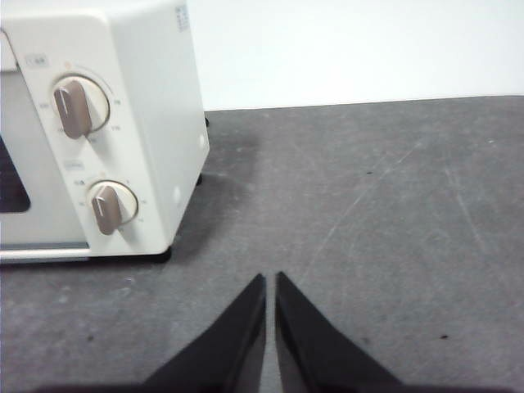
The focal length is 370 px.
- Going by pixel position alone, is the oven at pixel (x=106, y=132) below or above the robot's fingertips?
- The oven at pixel (x=106, y=132) appears above the robot's fingertips in the picture.
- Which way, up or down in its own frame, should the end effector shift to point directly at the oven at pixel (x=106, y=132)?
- For pointing at the oven at pixel (x=106, y=132), the required vertical shift in gripper coordinates is up.
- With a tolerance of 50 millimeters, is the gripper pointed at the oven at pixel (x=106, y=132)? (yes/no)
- no
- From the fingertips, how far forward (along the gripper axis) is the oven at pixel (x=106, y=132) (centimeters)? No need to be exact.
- The approach-axis offset between the TCP and the oven at pixel (x=106, y=132) is 14 centimeters.
